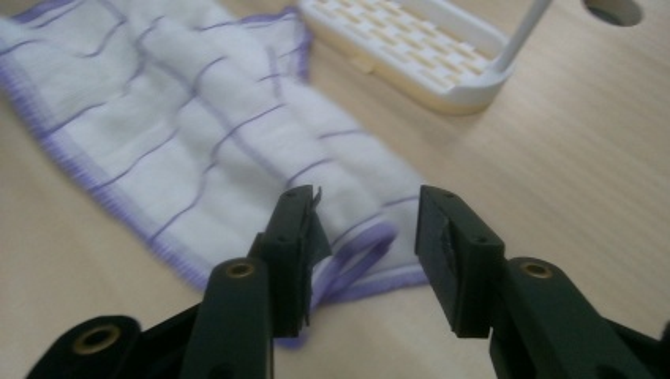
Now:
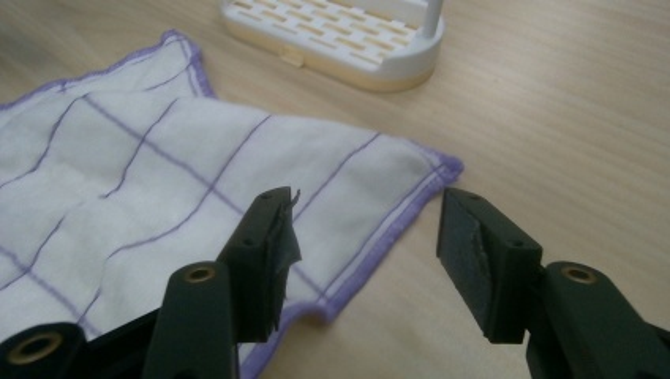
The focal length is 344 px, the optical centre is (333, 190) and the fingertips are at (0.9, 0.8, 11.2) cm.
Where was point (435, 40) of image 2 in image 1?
[505, 75]
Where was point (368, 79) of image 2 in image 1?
[434, 100]
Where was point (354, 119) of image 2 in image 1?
[414, 135]
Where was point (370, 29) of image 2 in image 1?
[440, 47]
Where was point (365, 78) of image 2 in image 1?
[431, 98]
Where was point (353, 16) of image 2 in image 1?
[424, 30]
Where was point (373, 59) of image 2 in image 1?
[441, 80]
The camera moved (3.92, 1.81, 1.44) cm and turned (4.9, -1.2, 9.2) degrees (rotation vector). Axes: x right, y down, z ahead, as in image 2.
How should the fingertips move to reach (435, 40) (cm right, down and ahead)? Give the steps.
In image 1: (505, 75)
Lens distortion: small
Corrected for the turn = (505, 75) rotated by (-4.9, 1.2, -9.2) degrees = (491, 80)
Parallax in x = 491 − 435 = 56 px
Pixels from centre = 491 − 333 = 158 px
Depth = (focal length × move right − pixels from centre × move ahead) ÷ parallax = (344 × 3.92 − 158 × 1.44) ÷ 56 = (1348.48 − 227.52) ÷ 56 = 1120.96 ÷ 56 = 20.0 cm
Right of the camera = (x − centre x) × depth ÷ focal length = (435 − 333) × 20.0 ÷ 344 = 5.9 cm
Down from the camera = (y − centre y) × depth ÷ focal length = (40 − 190) × 20.0 ÷ 344 = -8.7 cm
From the fingertips = (right, down, depth) − fingertips = (5.9, -8.7, 20.0) − (0.9, 0.8, 11.2) = (5.0, -9.5, 8.8) cm
Between the fingers? no
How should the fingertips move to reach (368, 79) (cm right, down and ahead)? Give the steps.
In image 1: (434, 100)
Lens distortion: small
Corrected for the turn = (434, 100) rotated by (-4.9, 1.2, -9.2) degrees = (427, 115)
Parallax in x = 427 − 368 = 59 px
Pixels from centre = 427 − 333 = 94 px
Depth = (focal length × move right − pixels from centre × move ahead) ÷ parallax = (344 × 3.92 − 94 × 1.44) ÷ 59 = (1348.48 − 135.36) ÷ 59 = 1213.12 ÷ 59 = 20.6 cm
Right of the camera = (x − centre x) × depth ÷ focal length = (368 − 333) × 20.6 ÷ 344 = 2.1 cm
Down from the camera = (y − centre y) × depth ÷ focal length = (79 − 190) × 20.6 ÷ 344 = -6.6 cm
From the fingertips = (right, down, depth) − fingertips = (2.1, -6.6, 20.6) − (0.9, 0.8, 11.2) = (1.2, -7.4, 9.4) cm
Between the fingers? no
